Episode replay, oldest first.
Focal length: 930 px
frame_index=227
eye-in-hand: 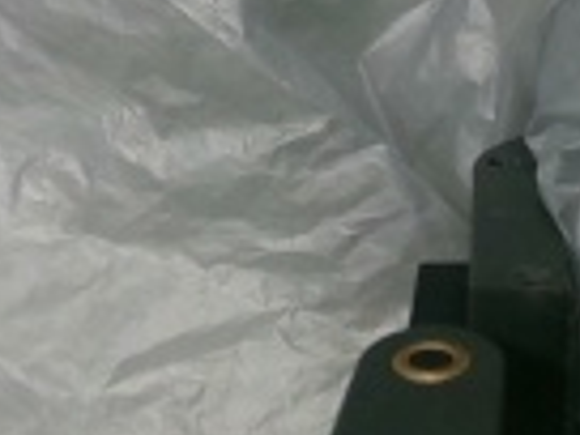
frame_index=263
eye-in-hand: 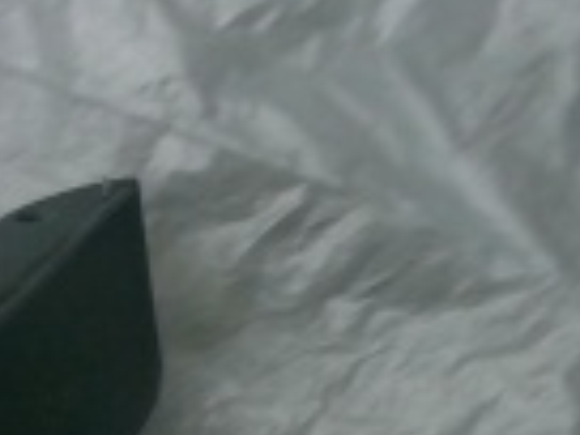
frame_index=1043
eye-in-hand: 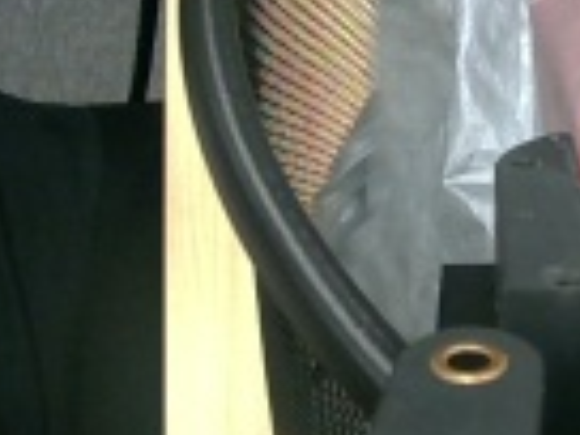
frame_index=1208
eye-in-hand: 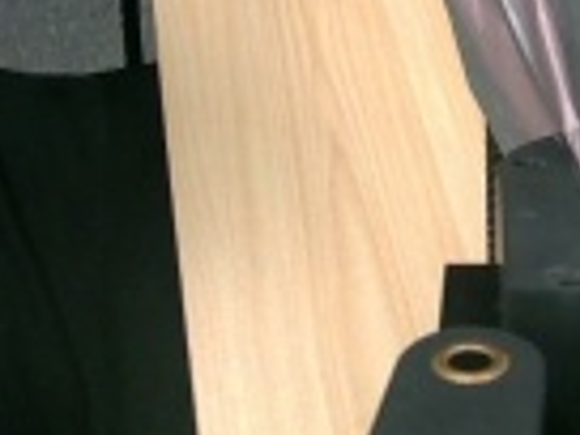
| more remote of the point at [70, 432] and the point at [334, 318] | The point at [70, 432] |
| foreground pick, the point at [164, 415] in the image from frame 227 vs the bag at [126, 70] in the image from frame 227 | The point at [164, 415] in the image from frame 227 |
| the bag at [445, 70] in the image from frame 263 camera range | 116mm |
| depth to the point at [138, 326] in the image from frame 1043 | 515mm |
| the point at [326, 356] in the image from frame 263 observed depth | 110mm |
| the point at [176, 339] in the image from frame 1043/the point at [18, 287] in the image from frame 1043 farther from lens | The point at [18, 287] in the image from frame 1043 |
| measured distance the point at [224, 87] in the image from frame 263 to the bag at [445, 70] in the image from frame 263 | 31mm |
